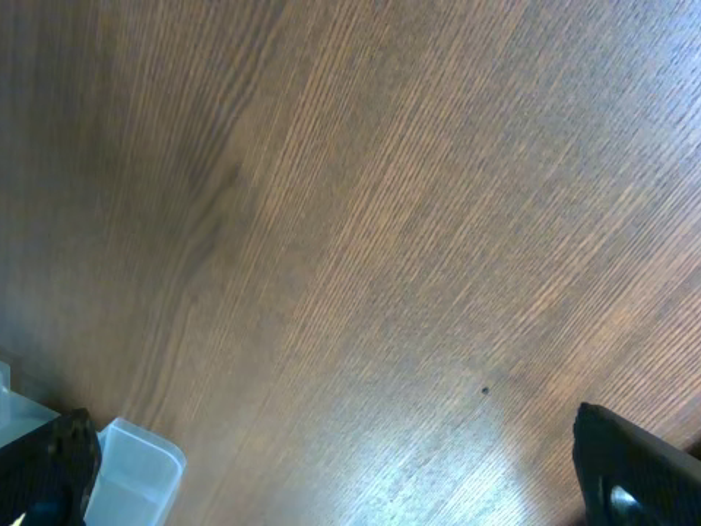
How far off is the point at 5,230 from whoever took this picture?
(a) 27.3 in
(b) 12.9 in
b
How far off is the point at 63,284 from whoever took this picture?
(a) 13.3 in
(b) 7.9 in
a
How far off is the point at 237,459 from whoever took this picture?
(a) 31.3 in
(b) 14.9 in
b
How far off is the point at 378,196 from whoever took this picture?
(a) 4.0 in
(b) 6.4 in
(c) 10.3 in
c
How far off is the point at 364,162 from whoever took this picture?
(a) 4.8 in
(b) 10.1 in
b
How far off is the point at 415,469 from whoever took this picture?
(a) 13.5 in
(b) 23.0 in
a
